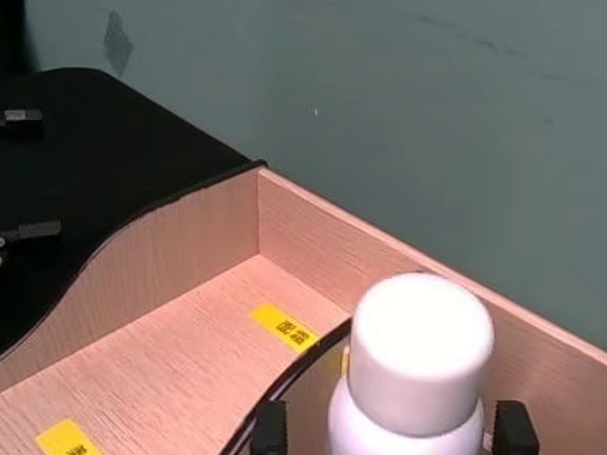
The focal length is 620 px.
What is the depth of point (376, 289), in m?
0.16
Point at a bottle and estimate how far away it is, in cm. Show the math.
Location: (406, 416)
Opposite edges: (330, 408), (482, 425)
Size in the image = √((482 - 330)² + (425 - 408)²) = 153 px
Physical size ≈ 4.0 cm
Depth = focal length · physical size / size in the image = 620 · 4.0 / 153 = 16.2 cm
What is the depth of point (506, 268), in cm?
44.2
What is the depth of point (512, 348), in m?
0.24
